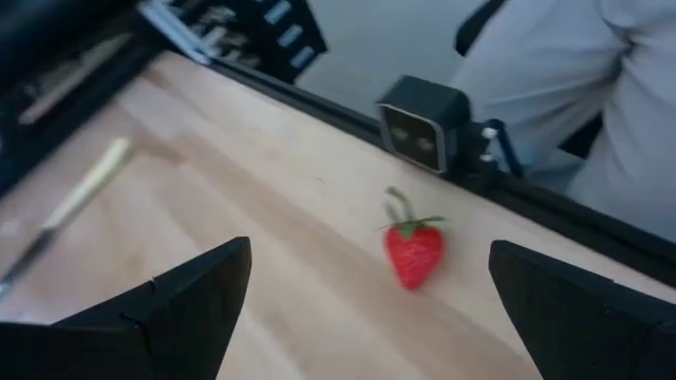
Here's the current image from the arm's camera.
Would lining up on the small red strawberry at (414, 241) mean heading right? yes
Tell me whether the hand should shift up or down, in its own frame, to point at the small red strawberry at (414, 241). To aim directly at the small red strawberry at (414, 241), the end effector must shift, in its own frame, down.
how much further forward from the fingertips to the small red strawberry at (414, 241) Depth-wise, along the approach, the small red strawberry at (414, 241) lies in front of the fingers by 5.7cm.
